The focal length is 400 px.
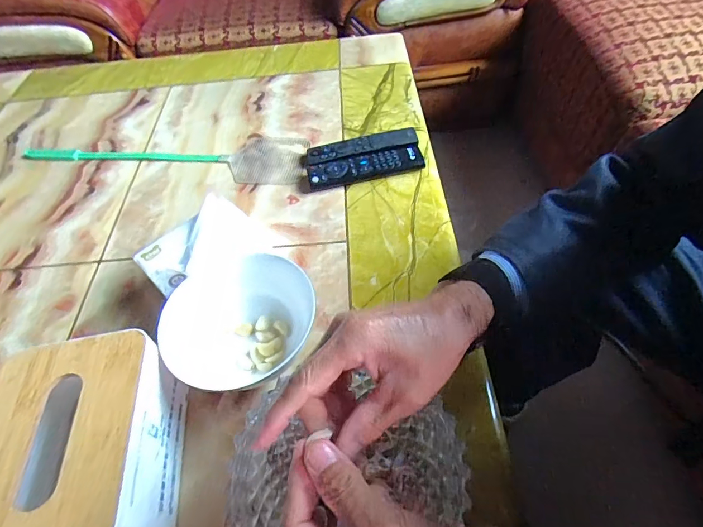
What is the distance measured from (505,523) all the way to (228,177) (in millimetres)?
525

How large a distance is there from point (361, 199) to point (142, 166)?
34.6 cm

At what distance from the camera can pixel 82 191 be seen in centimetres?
59.9

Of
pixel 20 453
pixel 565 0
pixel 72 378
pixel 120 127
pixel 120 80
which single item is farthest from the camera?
pixel 565 0

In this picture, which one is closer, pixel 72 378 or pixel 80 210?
pixel 72 378

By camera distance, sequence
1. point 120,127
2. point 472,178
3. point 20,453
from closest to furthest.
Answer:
1. point 20,453
2. point 120,127
3. point 472,178

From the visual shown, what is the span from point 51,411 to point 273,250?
0.261 metres

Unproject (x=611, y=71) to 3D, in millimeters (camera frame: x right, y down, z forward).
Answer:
(550, -406, 834)

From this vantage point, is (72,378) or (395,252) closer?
(72,378)

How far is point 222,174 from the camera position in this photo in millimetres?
598

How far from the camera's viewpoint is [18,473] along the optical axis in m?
0.282

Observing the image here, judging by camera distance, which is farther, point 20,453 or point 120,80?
point 120,80

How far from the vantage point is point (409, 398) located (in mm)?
251

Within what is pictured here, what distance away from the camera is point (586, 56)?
2.953 feet

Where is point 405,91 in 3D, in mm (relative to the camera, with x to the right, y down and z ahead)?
(95, -300, 701)

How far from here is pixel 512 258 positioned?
0.995 feet

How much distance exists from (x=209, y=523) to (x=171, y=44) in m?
1.197

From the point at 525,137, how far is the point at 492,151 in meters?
0.107

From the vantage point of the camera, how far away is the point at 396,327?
0.844 ft

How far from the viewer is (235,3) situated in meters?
1.046

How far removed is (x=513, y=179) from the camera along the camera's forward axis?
1.287 metres

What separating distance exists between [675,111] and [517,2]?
0.583m

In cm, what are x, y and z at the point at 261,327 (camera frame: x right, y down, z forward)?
(-9.0, 6.5, 41.3)
